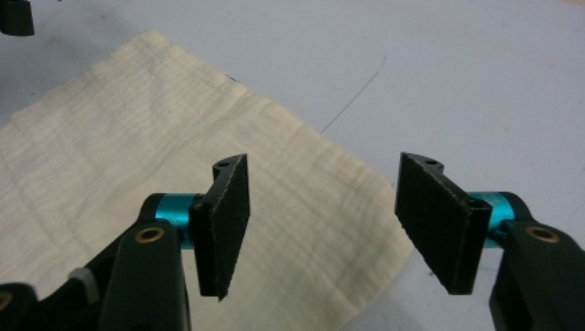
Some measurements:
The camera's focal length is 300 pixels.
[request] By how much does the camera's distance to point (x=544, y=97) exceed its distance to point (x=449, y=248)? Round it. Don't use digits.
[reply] ten centimetres
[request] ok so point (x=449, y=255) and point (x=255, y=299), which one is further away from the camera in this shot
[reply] point (x=255, y=299)
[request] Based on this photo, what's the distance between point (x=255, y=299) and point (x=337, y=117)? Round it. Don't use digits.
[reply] twelve centimetres
